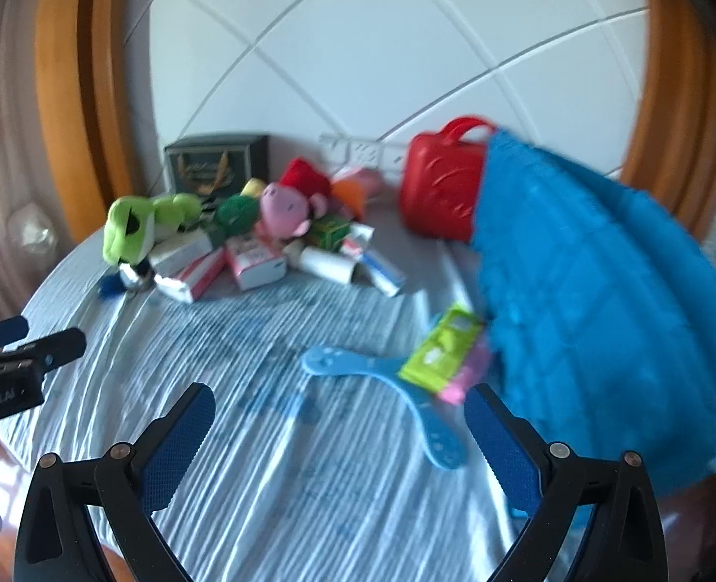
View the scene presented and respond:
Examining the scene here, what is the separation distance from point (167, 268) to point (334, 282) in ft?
0.973

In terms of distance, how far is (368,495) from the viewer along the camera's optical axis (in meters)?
0.283

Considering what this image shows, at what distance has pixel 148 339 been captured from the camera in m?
0.397

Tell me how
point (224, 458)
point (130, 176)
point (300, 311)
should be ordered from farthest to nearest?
point (130, 176) → point (300, 311) → point (224, 458)

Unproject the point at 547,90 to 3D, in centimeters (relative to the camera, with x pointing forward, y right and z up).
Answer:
(52.2, 48.1, 50.0)

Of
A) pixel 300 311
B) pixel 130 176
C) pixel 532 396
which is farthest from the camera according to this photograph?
pixel 130 176

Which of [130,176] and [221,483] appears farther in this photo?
[130,176]

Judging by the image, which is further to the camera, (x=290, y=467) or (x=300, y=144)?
(x=300, y=144)

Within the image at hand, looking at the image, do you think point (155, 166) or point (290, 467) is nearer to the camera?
point (290, 467)

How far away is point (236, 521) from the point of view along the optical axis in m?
0.238

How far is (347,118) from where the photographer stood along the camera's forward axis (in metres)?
0.665

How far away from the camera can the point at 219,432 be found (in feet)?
1.037

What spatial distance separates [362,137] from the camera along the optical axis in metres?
0.697

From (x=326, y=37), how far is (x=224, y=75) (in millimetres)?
284

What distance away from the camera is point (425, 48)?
524mm

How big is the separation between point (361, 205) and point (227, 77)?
507 mm

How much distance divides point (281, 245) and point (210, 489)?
417 millimetres

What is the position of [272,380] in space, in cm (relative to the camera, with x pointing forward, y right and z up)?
(38.3, -11.4, -12.0)

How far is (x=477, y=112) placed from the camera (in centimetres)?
60.9

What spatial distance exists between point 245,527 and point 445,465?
0.787ft

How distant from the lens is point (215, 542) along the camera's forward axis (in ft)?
0.696

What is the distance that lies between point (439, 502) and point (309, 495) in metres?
0.149

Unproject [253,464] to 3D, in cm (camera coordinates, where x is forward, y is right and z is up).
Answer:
(29.4, -11.9, -20.0)
